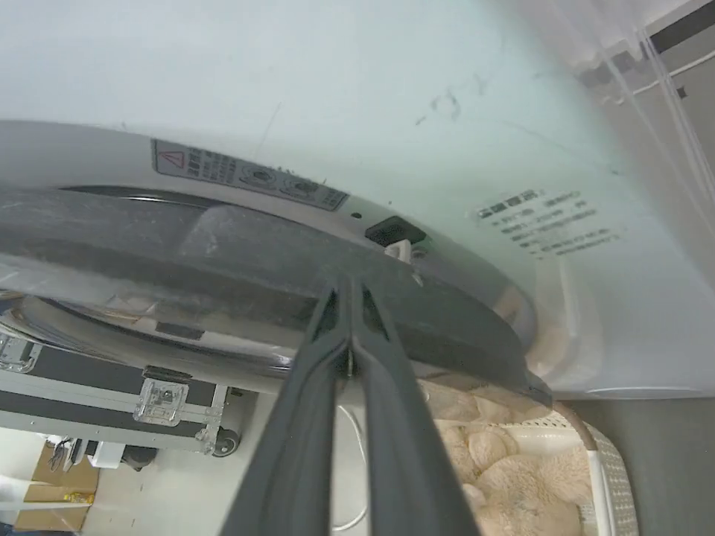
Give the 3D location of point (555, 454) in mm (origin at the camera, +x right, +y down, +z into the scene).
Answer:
(254, 240, 478)

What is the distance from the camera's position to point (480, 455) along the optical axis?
0.506 meters

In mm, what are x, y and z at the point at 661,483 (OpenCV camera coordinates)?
(352, 250, 424)

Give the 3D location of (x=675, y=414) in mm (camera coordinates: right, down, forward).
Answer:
(376, 173, 436)

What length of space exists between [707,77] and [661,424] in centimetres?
48.4

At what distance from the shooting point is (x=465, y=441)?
55.5 cm

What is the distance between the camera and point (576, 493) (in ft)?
1.426

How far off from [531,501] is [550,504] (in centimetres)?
2.0

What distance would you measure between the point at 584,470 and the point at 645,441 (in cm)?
8.5

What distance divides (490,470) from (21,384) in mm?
1015

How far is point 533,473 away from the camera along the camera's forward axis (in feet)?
1.502

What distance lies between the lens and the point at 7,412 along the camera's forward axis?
77.4 cm

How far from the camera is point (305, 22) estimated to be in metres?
0.063

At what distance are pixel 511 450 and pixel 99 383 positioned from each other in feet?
3.130

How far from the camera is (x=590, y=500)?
431 mm

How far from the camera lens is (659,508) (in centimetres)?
41.6

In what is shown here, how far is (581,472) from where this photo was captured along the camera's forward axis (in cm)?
44.4

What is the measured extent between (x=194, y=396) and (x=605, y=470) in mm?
1003
